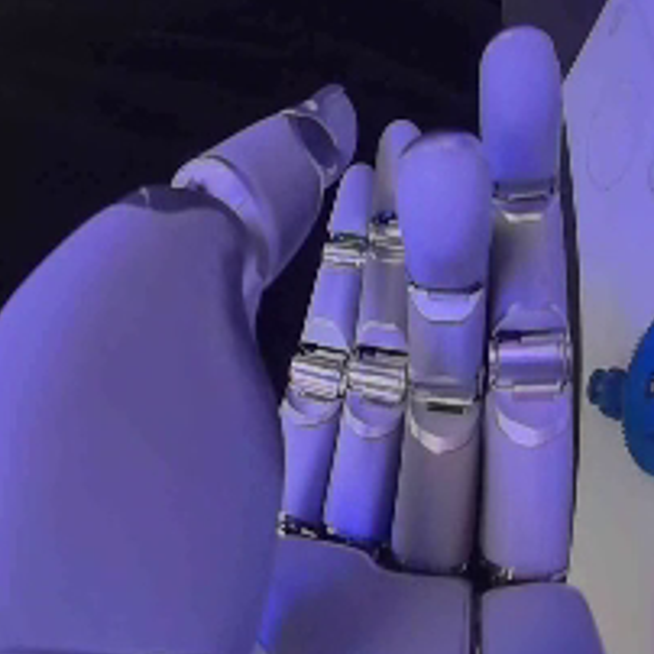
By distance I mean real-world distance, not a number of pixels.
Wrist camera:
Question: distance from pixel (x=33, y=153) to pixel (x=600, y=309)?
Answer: Roughly 796mm

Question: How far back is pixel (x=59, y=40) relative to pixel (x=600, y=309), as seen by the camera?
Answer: Roughly 415mm

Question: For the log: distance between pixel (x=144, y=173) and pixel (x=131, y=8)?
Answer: Roughly 342mm

